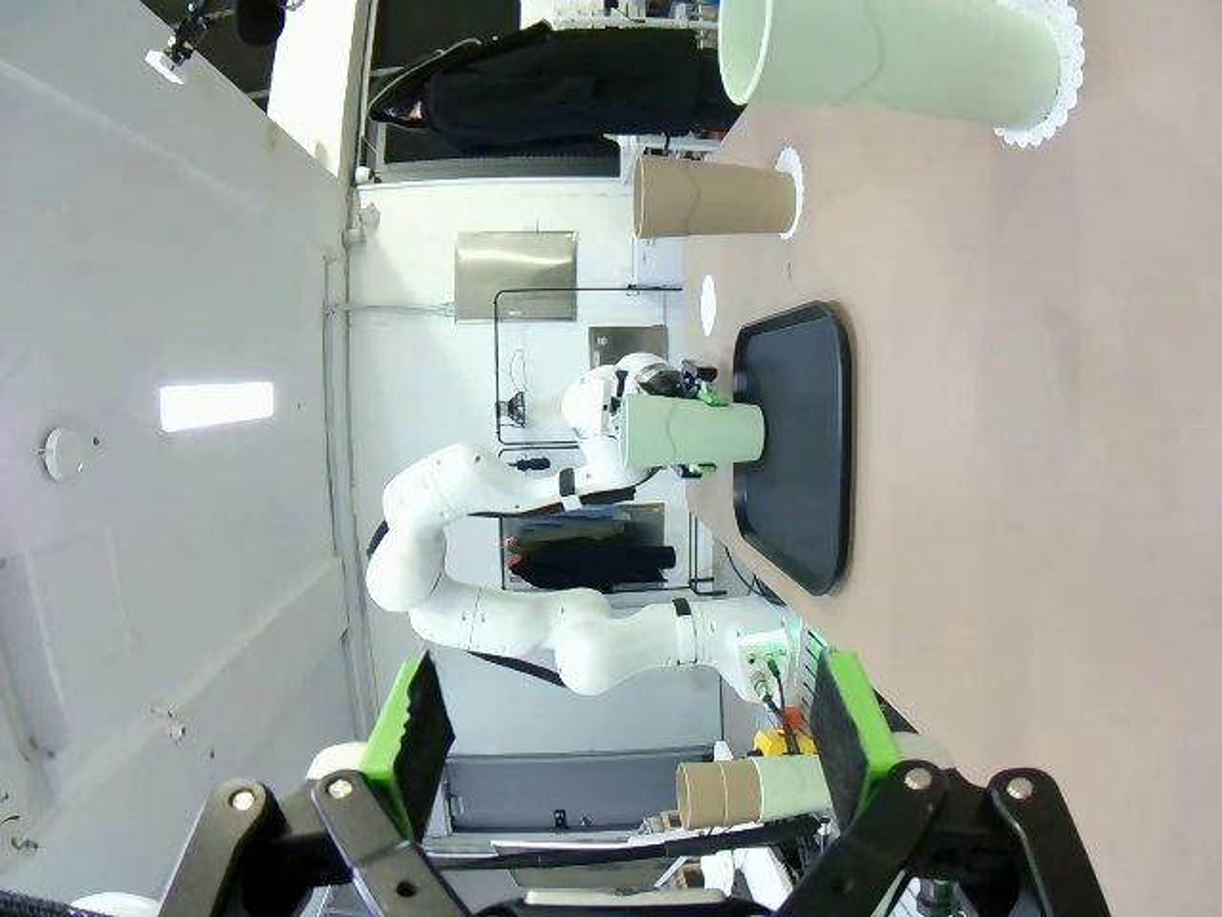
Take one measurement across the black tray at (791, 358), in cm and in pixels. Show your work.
Real size: about 26.3 cm
Opposite edges: (792, 310), (792, 577)
Apparent size = 577 - 310 = 267 px
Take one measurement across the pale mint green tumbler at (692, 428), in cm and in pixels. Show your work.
Real size: about 7.1 cm
Opposite edges: (692, 400), (692, 463)
Apparent size = 463 - 400 = 63 px
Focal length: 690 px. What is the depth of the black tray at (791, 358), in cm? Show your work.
Depth = focal length * real size / apparent size = 690 * 26.3 / 267 = 68.0 cm
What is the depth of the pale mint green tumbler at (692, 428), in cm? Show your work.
Depth = focal length * real size / apparent size = 690 * 7.1 / 63 = 77.8 cm
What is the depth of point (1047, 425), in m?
0.304
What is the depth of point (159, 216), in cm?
198.6
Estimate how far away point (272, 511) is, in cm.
312.9
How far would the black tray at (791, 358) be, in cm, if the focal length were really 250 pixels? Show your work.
Depth = focal length * real size / apparent size = 250 * 26.3 / 267 = 24.6 cm
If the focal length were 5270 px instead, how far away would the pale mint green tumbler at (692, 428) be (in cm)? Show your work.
Depth = focal length * real size / apparent size = 5270 * 7.1 / 63 = 593.9 cm
